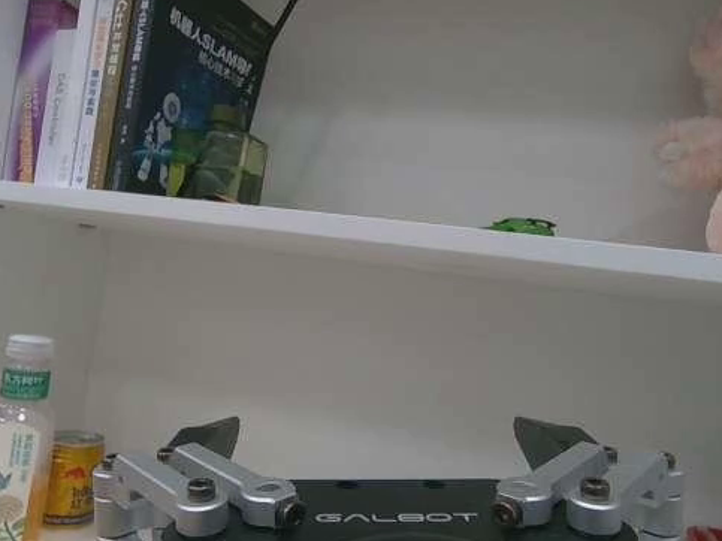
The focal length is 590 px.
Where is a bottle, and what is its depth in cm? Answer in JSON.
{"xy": [8, 498], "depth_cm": 53.1}
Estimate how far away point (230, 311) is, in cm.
72.5
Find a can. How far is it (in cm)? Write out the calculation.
Pixel: (78, 450)
Edges: (69, 524), (80, 431)
Size in the image = sqrt((80 - 69)^2 + (524 - 431)^2) = 94 px
Physical size: about 9.5 cm
Distance = focal length * physical size / size in the image = 590 * 9.5 / 94 = 59.6 cm
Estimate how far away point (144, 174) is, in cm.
58.0
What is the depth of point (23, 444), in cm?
53.4
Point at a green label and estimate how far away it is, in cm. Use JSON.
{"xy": [21, 383], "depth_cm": 54.3}
